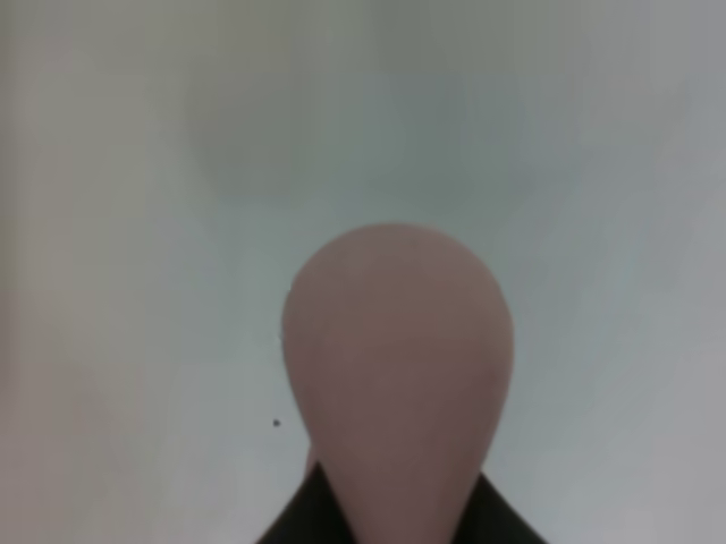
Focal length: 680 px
> depth from camera for the point at (167, 221)
~248mm
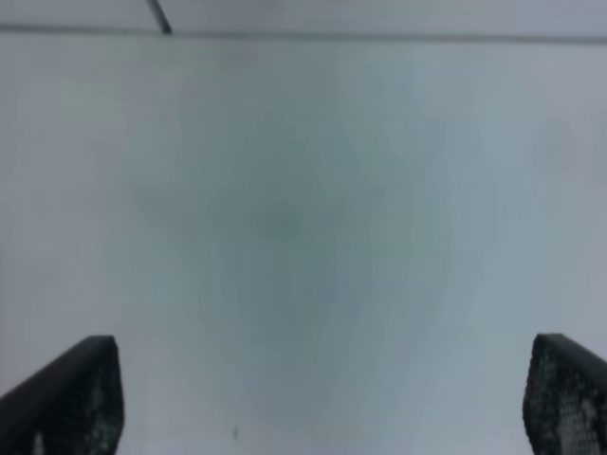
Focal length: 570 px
> depth from camera for the point at (518, 87)
~336mm
